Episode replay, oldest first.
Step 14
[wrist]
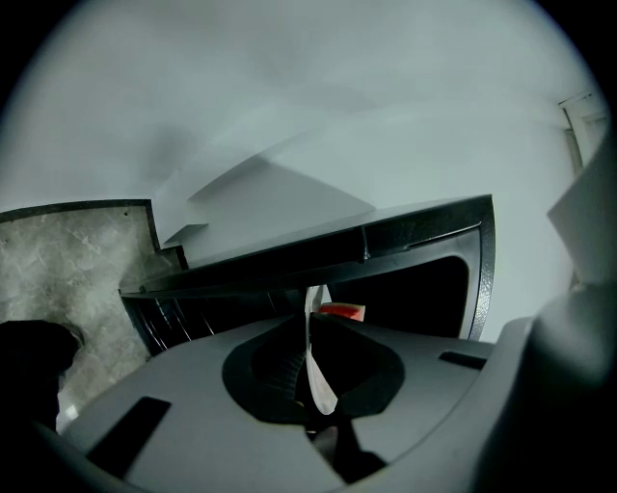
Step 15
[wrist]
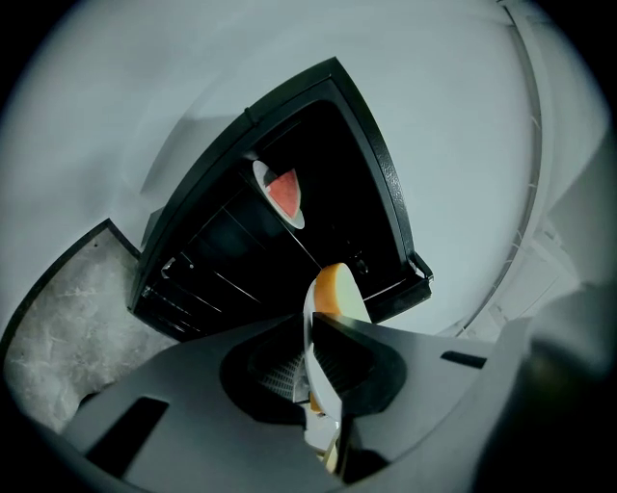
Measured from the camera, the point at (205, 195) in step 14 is 51 centimetres away.
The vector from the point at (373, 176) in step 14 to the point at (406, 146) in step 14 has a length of 14 centimetres.
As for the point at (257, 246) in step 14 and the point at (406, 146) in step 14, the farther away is the point at (257, 246) in step 14.
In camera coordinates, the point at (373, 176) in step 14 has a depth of 38 centimetres.
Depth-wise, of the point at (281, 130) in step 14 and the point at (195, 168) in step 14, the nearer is the point at (281, 130) in step 14.
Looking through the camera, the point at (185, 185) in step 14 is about 45 centimetres away.
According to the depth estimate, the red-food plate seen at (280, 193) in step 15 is 24 centimetres from the camera.
